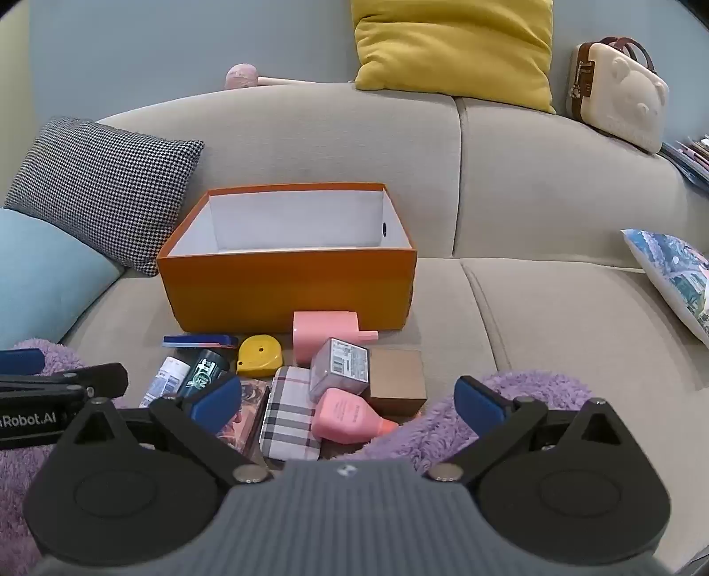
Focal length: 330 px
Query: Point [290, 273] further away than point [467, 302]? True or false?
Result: false
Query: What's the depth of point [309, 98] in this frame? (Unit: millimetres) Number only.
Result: 489
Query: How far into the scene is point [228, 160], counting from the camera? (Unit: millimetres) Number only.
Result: 510
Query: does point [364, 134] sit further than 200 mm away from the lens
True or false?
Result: true
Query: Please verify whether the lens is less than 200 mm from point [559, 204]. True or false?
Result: false
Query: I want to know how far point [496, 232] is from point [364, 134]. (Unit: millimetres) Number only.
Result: 295
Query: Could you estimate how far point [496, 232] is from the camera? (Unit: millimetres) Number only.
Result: 558
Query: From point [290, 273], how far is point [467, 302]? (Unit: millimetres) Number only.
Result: 267
